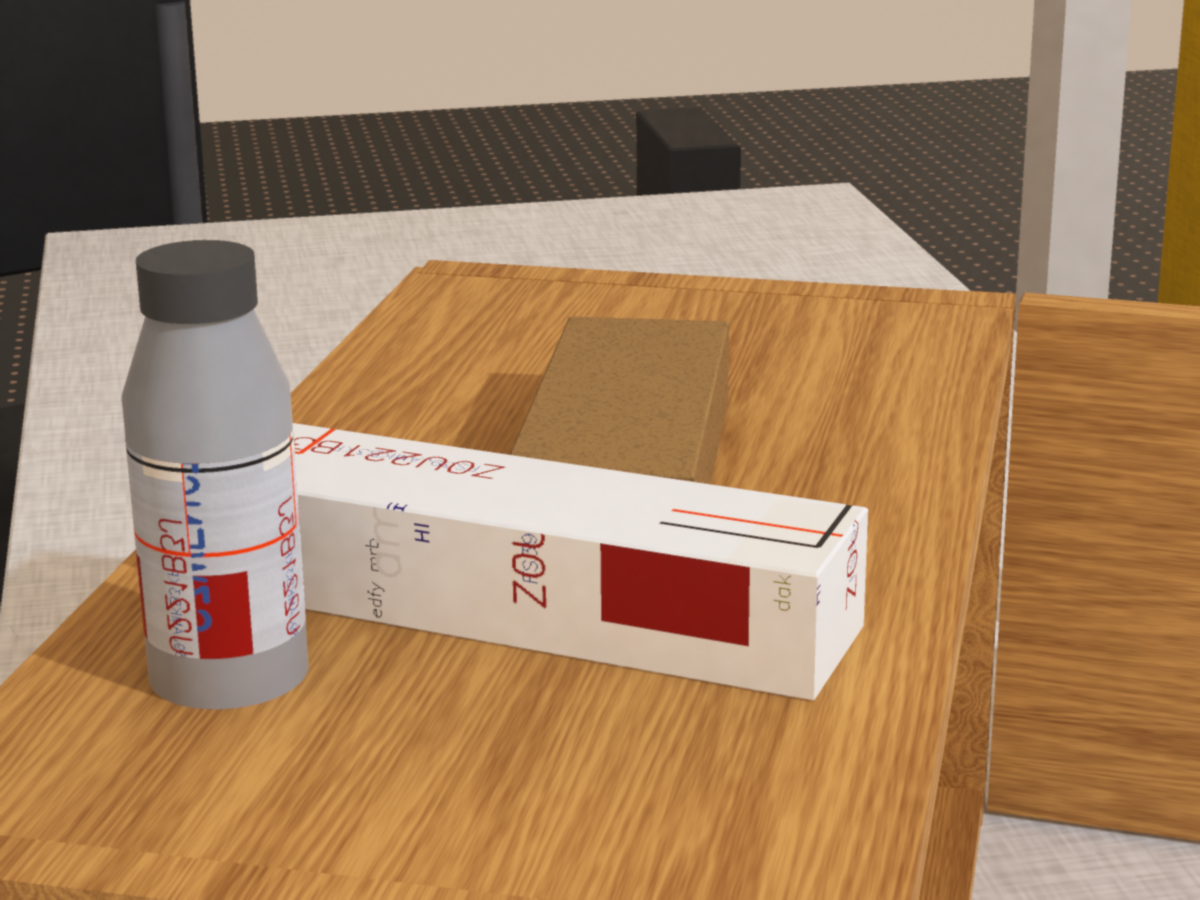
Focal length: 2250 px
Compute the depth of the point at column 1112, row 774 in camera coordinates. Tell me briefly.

It's about 97.3 centimeters away.

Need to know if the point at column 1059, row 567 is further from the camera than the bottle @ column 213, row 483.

yes

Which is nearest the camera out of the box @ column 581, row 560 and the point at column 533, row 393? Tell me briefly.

It's the box @ column 581, row 560.

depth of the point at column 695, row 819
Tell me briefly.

The depth is 54.5 centimeters.

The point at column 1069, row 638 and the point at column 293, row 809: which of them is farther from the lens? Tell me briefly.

The farther one is the point at column 1069, row 638.

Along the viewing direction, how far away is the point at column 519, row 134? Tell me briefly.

Depth: 491.9 centimeters.

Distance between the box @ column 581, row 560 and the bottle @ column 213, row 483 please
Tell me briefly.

Somewhere around 10.3 centimeters.

